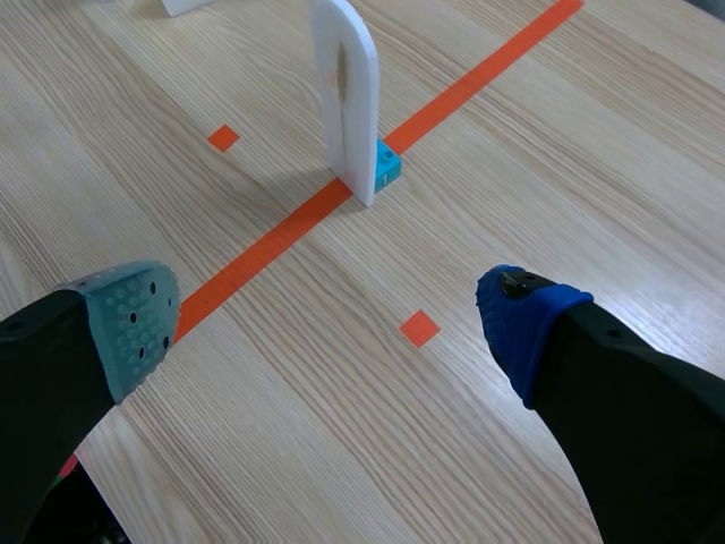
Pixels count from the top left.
### Work out how far the spot at pixel (548, 32) is from the camera's viewpoint. Roughly is fine.
391 millimeters

### depth of the card at (346, 98)
Roughly is fine.
246 millimeters

### how far is it the spot at pixel (548, 32) to the spot at pixel (534, 128)
Roughly is fine.
110 millimeters

### Does the spot at pixel (272, 20) appear closer to the camera than the spot at pixel (151, 458) in this picture? True or false?
False

